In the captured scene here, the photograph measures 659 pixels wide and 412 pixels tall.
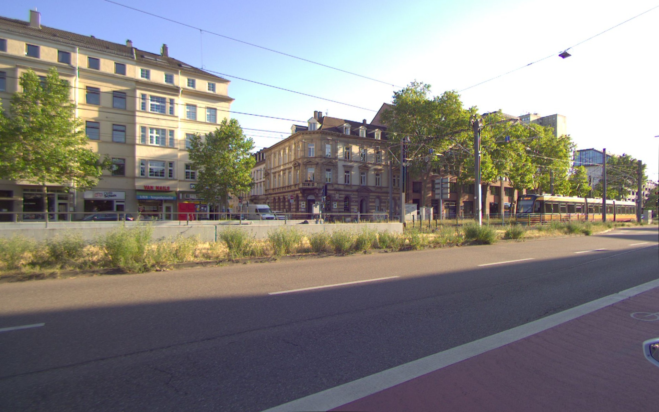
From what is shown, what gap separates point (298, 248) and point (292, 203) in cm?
4442

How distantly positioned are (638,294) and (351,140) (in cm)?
4981

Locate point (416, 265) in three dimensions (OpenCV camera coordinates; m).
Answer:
(2.16, 1.40, 8.67)

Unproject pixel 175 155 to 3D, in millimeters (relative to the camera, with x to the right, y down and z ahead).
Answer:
(-17531, -5661, 37791)

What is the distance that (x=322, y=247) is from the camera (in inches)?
402

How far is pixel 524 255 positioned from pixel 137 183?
36897mm

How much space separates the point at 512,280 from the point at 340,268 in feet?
12.2

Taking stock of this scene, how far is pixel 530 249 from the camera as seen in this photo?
489 inches

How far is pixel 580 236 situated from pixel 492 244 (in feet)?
25.9

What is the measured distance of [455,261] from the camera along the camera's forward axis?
9.52 meters

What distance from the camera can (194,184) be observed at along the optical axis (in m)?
35.3

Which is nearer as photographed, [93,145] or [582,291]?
[582,291]

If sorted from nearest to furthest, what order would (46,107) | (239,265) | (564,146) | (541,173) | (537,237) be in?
(239,265) < (537,237) < (46,107) < (541,173) < (564,146)

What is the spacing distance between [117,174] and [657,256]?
41430 millimetres

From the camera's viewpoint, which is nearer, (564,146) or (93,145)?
(93,145)

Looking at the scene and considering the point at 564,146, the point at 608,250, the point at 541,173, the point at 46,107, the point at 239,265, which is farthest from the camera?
the point at 564,146

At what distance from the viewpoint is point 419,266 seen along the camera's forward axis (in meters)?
8.46

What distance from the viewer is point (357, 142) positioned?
55.2 meters

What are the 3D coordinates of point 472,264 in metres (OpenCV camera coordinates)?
(3.69, 1.41, 8.85)

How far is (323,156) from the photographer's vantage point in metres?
51.5

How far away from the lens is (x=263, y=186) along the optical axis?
6920 cm

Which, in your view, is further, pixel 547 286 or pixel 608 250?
pixel 608 250

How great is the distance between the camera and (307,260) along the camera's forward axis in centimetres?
918
